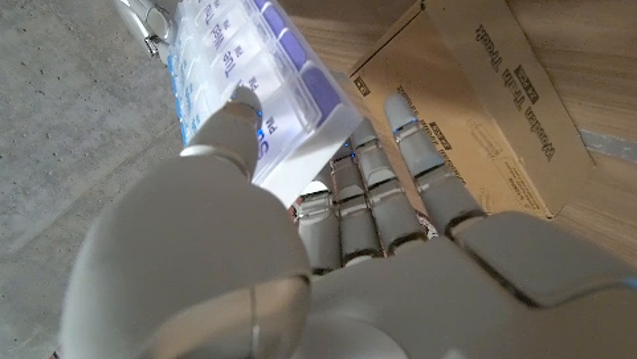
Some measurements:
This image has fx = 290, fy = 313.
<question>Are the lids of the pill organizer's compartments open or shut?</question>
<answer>They look shut.</answer>
<question>Which is farther away in this picture, the spot at (29, 330) or the cardboard box at pixel (485, 77)?</question>
<answer>the spot at (29, 330)</answer>
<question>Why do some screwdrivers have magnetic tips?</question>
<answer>A magnetic tip holds a steel screw in place so it is less likely to fall while being driven.</answer>
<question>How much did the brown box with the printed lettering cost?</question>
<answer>I can't tell from the photo what the box cost.</answer>
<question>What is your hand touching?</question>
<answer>My thumb is against a plastic weekly pill organizer with purple and blue parts.</answer>
